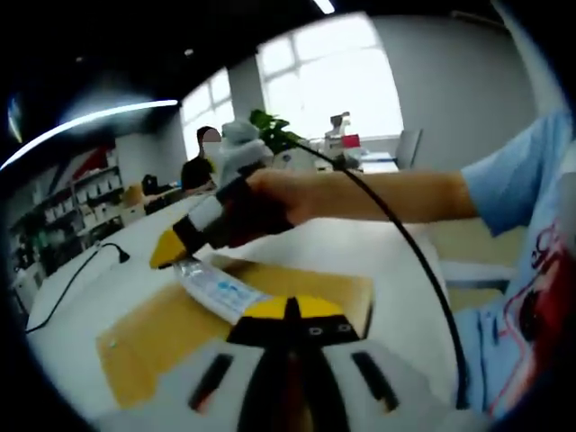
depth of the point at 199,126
317.7 cm
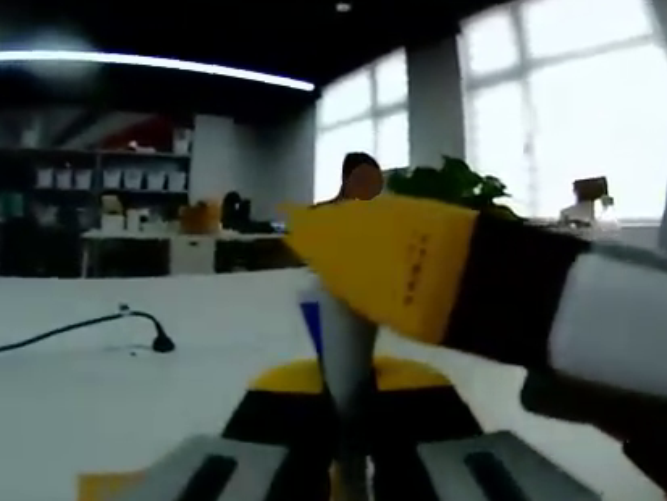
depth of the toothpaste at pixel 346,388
9.2 cm
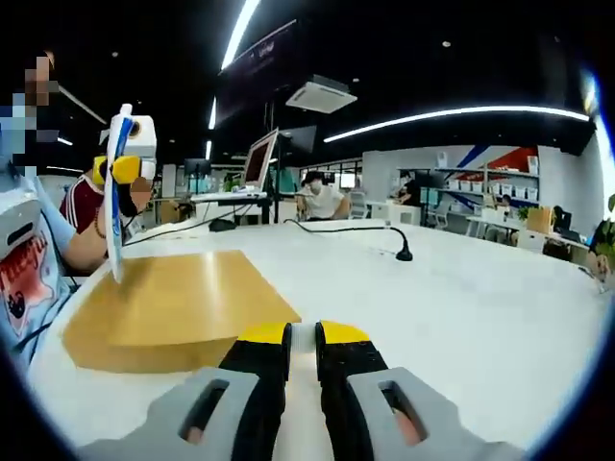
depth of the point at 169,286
17.5 cm
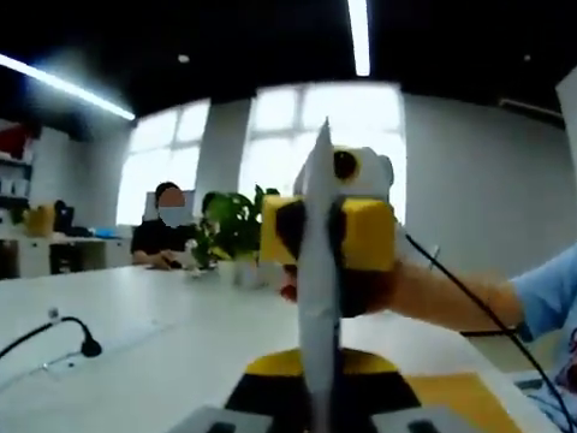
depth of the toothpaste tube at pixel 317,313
8.3 cm
